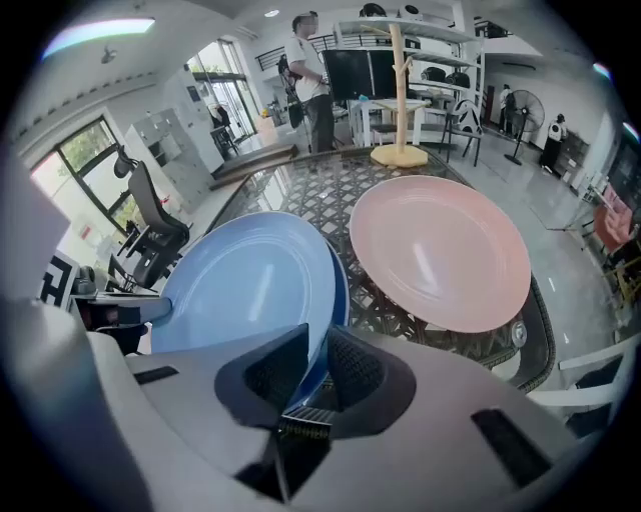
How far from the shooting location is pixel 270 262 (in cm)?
16.4

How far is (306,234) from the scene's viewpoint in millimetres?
149

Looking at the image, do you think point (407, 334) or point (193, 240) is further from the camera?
point (193, 240)

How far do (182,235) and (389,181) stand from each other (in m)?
1.367

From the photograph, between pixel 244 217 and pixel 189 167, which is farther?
pixel 189 167

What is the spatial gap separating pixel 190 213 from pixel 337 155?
2926 mm

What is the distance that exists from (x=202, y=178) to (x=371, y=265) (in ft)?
11.433

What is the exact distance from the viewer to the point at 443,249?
0.171 metres

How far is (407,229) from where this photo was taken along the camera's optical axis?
0.659ft

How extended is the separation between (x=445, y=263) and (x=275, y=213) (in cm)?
21.7

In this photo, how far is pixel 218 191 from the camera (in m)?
2.371

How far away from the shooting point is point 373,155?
1.183 feet

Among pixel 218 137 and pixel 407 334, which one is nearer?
pixel 407 334

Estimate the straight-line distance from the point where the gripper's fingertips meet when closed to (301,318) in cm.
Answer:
2.5

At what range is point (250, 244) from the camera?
0.596ft

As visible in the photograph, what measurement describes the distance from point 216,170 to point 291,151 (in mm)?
1776

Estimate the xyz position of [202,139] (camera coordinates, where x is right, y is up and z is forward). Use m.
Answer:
(-2.352, 2.267, 2.117)

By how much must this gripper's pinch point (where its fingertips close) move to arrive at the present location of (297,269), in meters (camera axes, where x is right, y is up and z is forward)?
(-0.016, 0.036, 0.043)

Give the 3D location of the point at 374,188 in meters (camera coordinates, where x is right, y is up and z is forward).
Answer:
(0.084, 0.102, 0.220)

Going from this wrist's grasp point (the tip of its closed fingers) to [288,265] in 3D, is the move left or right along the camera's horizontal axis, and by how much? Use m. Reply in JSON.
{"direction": "left", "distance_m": 0.026}

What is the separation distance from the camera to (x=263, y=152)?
2430 mm

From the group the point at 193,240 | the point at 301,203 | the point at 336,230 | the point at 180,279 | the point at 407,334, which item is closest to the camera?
the point at 407,334

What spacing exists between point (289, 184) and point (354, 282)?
0.324m

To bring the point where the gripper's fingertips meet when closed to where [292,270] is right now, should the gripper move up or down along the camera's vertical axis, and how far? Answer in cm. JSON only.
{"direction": "up", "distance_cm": 3.5}

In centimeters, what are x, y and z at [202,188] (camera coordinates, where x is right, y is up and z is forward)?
(-226.8, 124.1, 234.1)

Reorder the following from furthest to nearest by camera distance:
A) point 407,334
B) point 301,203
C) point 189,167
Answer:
point 189,167
point 301,203
point 407,334

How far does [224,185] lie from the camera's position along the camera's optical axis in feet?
8.042
